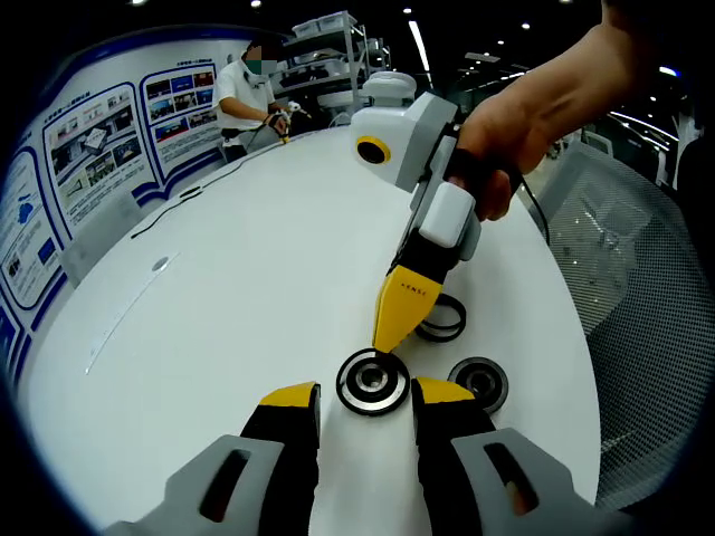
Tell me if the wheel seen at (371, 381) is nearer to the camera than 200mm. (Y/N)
Y

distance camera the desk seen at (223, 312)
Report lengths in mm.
About 215mm

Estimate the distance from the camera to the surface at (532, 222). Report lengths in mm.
About 283mm

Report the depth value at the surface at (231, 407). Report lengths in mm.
About 139mm

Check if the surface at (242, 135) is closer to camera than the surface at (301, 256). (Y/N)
N

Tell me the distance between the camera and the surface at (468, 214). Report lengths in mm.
About 115mm

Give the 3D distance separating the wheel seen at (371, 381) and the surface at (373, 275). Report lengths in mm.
About 119mm

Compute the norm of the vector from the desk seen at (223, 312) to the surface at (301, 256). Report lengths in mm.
About 110mm

